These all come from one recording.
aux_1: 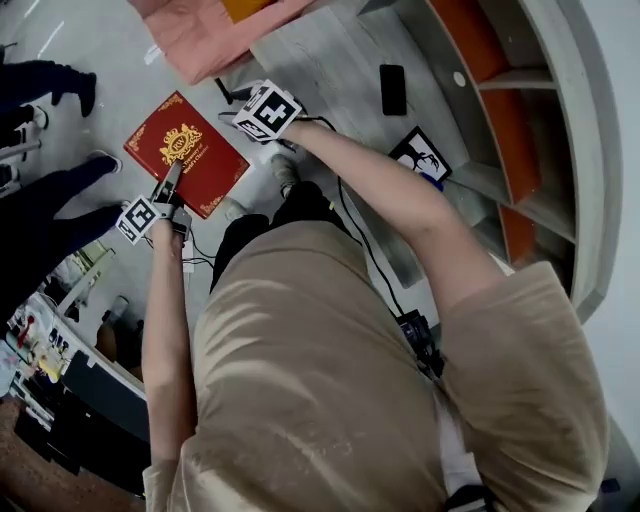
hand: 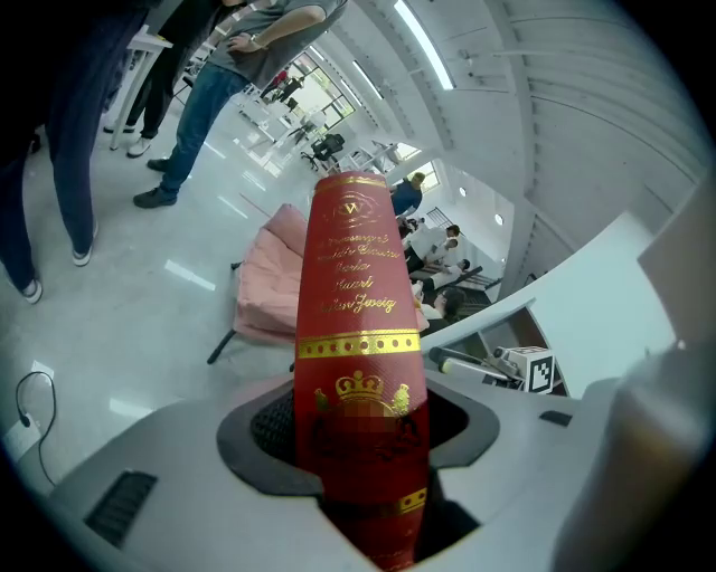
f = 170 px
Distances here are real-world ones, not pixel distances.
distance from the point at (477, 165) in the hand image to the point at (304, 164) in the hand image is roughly 369 centimeters
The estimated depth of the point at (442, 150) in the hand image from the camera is 269 centimeters.
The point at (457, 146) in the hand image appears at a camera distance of 238 centimeters.
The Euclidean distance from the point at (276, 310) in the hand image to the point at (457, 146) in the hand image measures 394 centimeters.
